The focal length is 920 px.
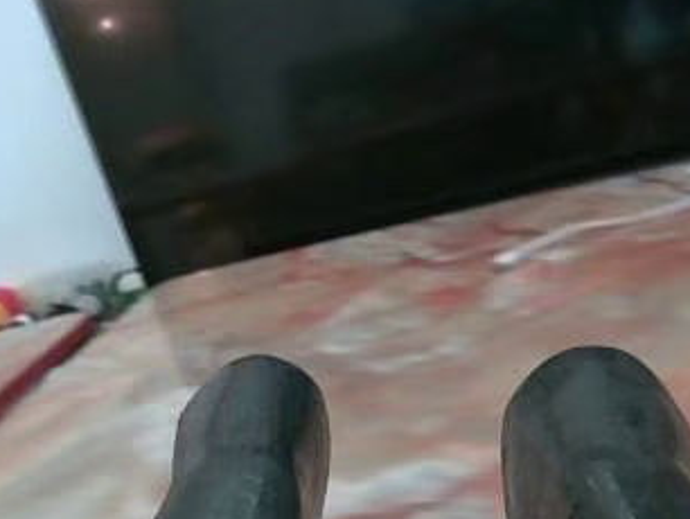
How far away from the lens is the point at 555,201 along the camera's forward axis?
0.834 meters

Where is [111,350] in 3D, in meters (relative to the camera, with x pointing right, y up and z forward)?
(-0.200, -0.080, 0.786)

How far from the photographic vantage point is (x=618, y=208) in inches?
30.15

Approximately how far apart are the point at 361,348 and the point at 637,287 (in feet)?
0.602

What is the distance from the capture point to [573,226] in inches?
29.56

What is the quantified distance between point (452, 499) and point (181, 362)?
35.1cm

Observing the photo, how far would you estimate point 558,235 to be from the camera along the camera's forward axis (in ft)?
2.419

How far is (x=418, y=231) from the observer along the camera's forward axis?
87.5 cm

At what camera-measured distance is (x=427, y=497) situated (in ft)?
1.344

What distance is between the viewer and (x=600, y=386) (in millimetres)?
97

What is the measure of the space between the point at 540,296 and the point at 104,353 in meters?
0.379

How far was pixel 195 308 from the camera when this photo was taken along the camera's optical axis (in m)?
0.845

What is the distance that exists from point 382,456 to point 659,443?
0.383 meters

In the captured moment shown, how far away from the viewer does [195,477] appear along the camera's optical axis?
80mm

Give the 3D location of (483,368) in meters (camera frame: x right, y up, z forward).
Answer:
(0.081, -0.064, 0.530)

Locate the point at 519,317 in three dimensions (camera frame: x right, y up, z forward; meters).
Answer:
(0.113, -0.038, 0.593)
